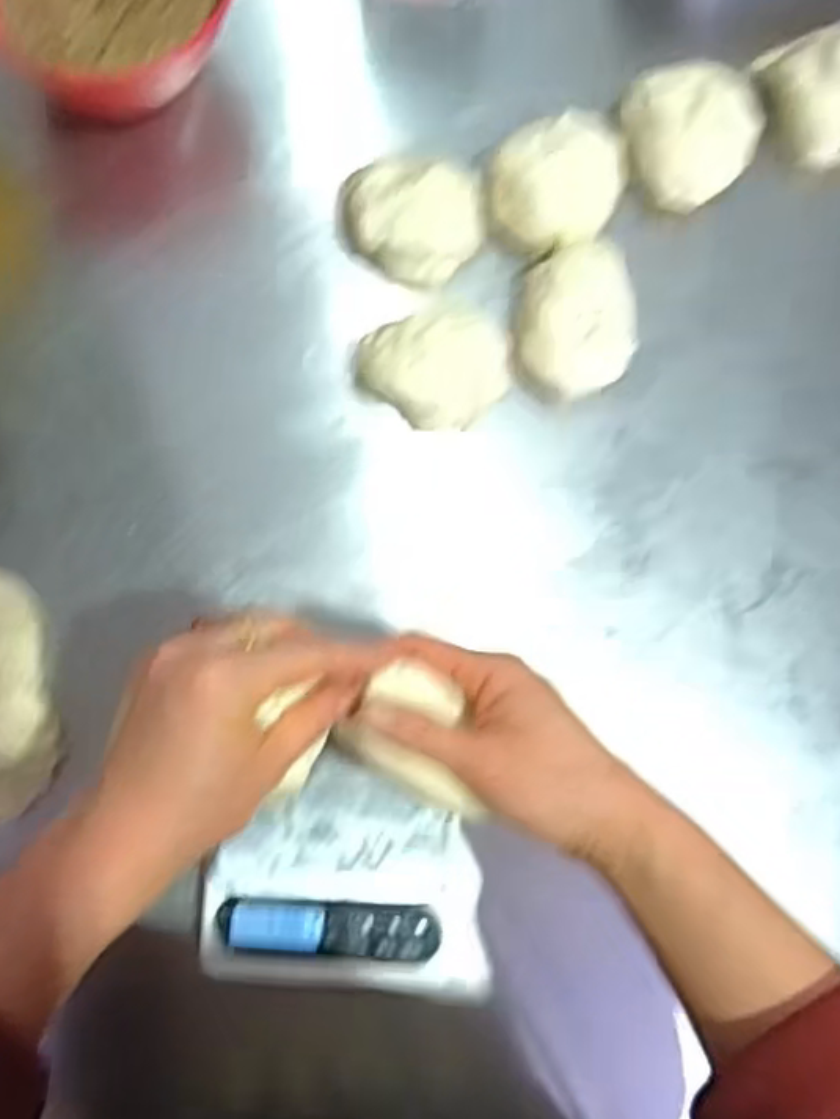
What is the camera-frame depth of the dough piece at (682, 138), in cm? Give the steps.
Edge pixels: (688, 62), (688, 215)
Actual size across the line of sight ≈ 8.7 cm
Size in pixels = 215 - 62 = 153 px
Focal length ≈ 1010 px
Depth = focal length * actual size / size in pixels = 1010 * 8.7 / 153 = 57.4 cm
